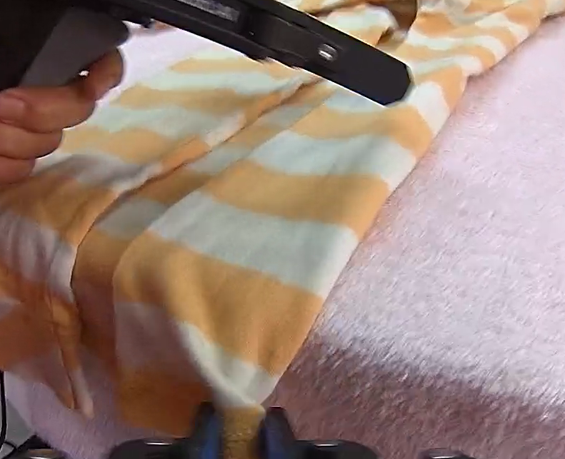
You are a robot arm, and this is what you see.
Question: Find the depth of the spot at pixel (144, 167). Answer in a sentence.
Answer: The distance between the lens and the spot at pixel (144, 167) is 232 mm.

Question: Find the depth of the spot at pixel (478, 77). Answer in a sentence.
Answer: The distance between the lens and the spot at pixel (478, 77) is 282 mm.

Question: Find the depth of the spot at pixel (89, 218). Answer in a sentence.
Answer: The distance between the lens and the spot at pixel (89, 218) is 207 mm.

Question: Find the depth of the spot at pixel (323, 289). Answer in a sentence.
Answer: The distance between the lens and the spot at pixel (323, 289) is 158 mm.

